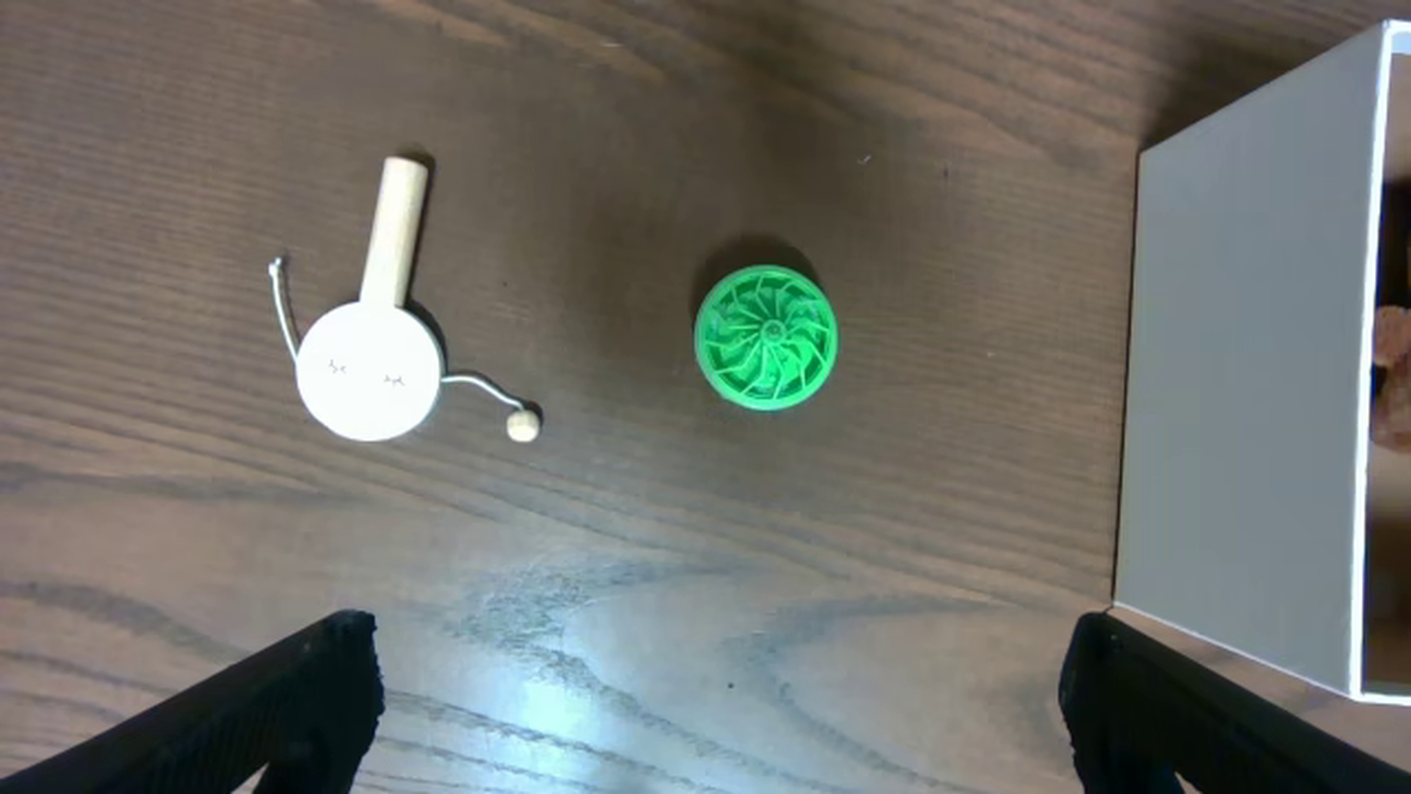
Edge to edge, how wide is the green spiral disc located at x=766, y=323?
51mm
